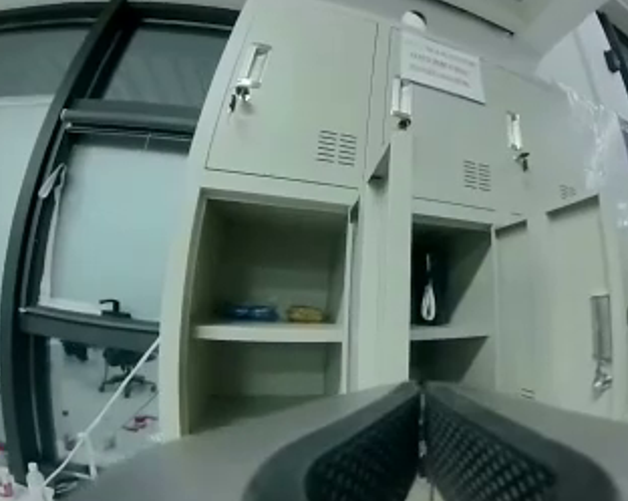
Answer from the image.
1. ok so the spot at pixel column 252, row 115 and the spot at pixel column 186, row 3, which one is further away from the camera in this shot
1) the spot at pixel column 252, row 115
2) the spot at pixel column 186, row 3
2
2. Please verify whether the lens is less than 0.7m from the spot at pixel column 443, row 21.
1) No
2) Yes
1
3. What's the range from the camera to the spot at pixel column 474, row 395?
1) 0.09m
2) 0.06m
1
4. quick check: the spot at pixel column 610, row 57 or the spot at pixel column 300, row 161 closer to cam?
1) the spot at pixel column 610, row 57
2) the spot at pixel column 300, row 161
2
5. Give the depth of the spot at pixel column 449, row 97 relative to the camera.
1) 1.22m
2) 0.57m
2
